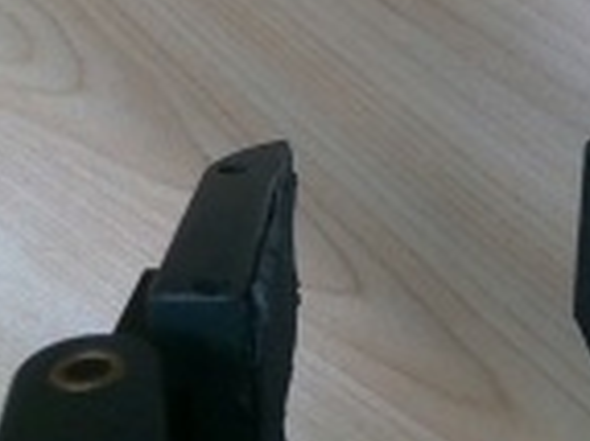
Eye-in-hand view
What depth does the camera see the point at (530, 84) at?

The range from the camera to the point at (530, 84) is 19.4 centimetres.

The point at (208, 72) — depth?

Looking through the camera, the point at (208, 72) is about 20.0 centimetres away.

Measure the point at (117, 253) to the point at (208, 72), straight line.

Measured in 3D, the distance from the point at (117, 253) to the point at (208, 72) is 4.4 centimetres.

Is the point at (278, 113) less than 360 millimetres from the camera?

Yes.

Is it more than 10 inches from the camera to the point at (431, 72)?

No.

